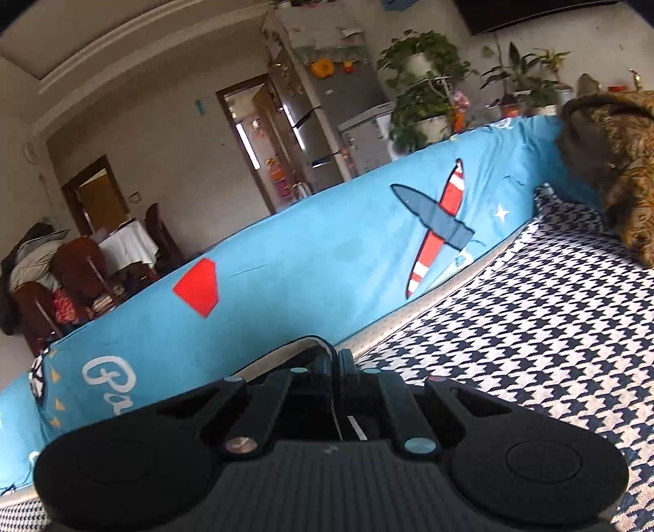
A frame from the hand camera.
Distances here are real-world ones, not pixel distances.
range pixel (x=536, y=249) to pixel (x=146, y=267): 1910 mm
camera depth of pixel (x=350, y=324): 360 mm
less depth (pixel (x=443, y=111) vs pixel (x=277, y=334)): pixel (x=277, y=334)
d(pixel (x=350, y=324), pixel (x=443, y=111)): 1357 mm
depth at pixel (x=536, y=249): 359 mm
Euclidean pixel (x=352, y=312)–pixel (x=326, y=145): 1959 mm
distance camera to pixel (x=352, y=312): 360 mm
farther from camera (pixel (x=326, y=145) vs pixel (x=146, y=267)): pixel (x=326, y=145)
